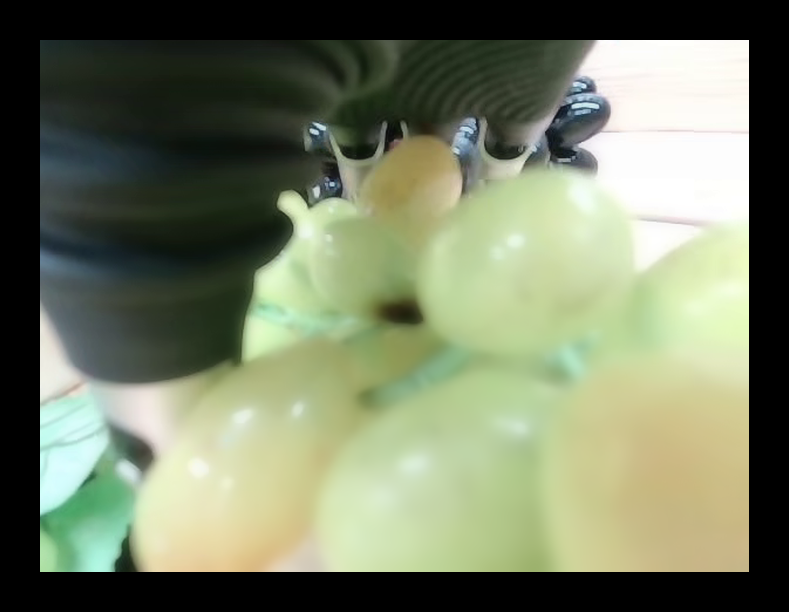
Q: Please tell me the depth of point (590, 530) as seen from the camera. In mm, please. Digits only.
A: 57
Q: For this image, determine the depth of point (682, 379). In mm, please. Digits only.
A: 62
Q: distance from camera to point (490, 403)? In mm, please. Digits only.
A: 71
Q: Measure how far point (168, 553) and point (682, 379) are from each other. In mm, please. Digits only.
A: 103
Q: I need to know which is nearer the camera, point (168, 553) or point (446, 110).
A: point (168, 553)
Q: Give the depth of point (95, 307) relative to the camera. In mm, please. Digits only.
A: 58
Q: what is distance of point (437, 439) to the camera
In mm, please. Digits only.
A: 62
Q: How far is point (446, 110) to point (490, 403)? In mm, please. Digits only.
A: 79
